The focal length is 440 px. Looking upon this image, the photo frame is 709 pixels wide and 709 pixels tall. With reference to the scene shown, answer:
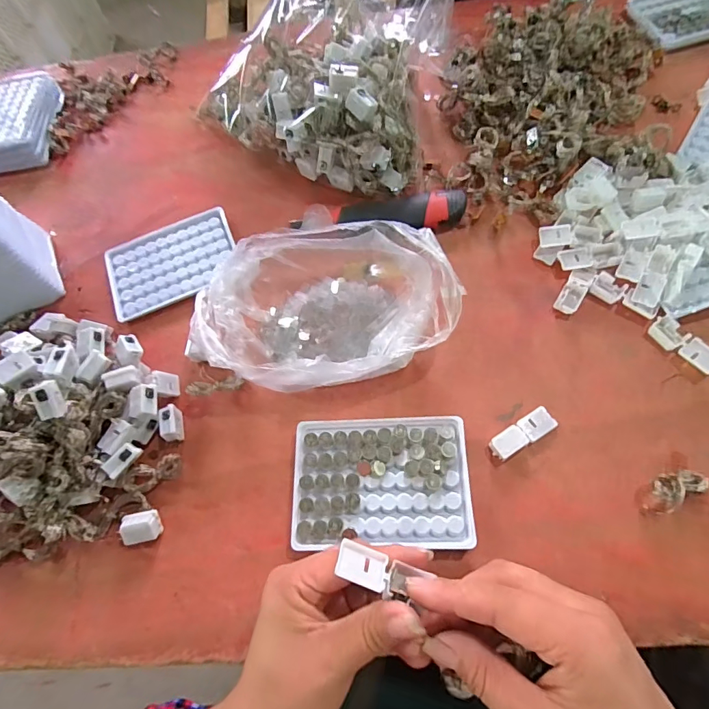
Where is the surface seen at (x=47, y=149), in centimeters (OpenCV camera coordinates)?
(-37.2, -24.8, 53.5)

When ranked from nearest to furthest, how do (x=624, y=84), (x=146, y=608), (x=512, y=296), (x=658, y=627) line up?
(x=658, y=627) → (x=146, y=608) → (x=512, y=296) → (x=624, y=84)

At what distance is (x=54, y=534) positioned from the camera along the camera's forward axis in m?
0.300

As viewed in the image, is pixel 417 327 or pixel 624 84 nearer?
pixel 417 327

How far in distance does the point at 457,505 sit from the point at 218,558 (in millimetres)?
182

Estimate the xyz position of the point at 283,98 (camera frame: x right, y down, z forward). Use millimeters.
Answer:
(-69, -251, 432)

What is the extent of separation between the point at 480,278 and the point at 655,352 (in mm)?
155

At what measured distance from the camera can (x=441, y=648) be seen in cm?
21.8

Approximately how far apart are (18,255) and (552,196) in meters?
0.508

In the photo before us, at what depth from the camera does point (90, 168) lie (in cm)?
53.3

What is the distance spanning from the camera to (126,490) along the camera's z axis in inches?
13.82

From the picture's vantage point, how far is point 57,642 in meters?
0.317

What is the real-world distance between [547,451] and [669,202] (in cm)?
26.8

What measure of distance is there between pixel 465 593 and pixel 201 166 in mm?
502

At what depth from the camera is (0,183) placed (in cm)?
52.2

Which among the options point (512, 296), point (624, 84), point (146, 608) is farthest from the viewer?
point (624, 84)

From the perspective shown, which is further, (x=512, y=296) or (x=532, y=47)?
(x=532, y=47)

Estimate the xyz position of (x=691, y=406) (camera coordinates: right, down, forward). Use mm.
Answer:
(262, 41, 343)

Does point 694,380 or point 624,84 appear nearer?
point 694,380

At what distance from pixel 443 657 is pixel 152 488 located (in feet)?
0.822

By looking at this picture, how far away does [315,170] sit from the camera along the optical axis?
0.453 metres

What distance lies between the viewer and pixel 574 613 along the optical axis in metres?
0.196

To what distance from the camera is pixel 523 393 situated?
362mm
